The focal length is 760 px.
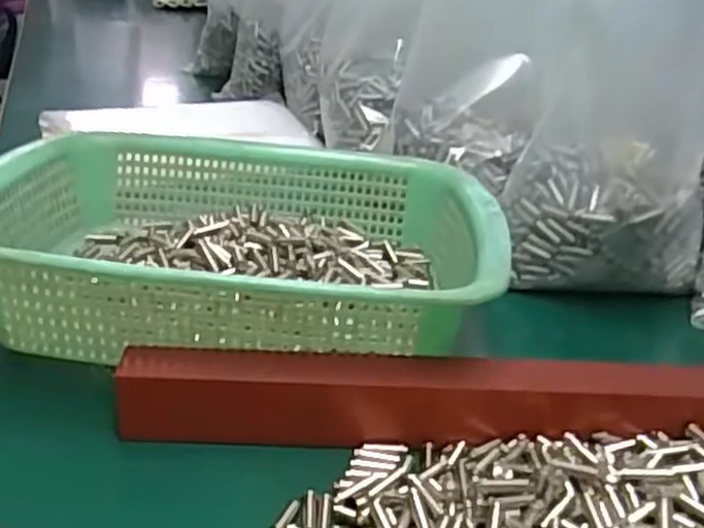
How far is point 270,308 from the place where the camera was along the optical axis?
0.367 m

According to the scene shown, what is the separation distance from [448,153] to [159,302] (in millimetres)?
278

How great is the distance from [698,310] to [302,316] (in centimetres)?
28.5

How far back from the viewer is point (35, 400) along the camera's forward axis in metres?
0.382

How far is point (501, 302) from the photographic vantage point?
534 millimetres

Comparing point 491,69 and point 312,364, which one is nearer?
point 312,364

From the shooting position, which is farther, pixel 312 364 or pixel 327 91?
pixel 327 91

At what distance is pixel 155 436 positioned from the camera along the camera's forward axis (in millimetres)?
362

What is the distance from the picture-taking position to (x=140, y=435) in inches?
14.23

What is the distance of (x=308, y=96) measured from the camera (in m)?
0.812

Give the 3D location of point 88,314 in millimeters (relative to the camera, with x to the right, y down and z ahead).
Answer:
(-130, 25, 372)

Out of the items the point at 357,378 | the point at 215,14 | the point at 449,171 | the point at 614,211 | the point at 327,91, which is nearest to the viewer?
the point at 357,378

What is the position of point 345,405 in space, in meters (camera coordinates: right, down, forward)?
(-0.003, 0.067, 0.361)

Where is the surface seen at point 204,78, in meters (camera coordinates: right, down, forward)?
(-0.198, -0.249, 1.018)

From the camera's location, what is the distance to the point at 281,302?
1.198 feet

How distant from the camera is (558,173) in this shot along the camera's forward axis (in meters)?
0.507

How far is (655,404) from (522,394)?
6.4cm

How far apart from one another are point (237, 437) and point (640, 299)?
303mm

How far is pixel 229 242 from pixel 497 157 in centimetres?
22.7

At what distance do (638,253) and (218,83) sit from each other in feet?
2.185

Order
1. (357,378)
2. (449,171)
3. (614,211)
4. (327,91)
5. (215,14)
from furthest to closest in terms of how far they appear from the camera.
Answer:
1. (215,14)
2. (327,91)
3. (449,171)
4. (614,211)
5. (357,378)

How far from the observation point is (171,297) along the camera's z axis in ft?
1.191
